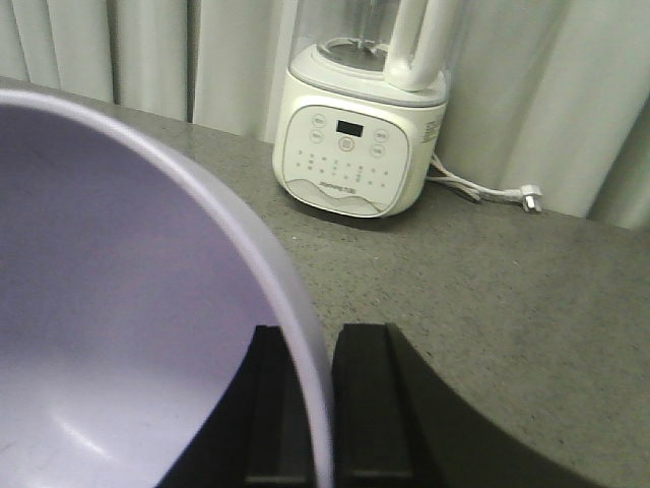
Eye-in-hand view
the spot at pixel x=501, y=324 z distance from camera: 531 millimeters
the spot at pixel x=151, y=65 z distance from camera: 801 millimeters
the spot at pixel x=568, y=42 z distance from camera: 667 millimeters
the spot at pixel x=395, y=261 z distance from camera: 595 millimeters
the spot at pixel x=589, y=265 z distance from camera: 651 millimeters
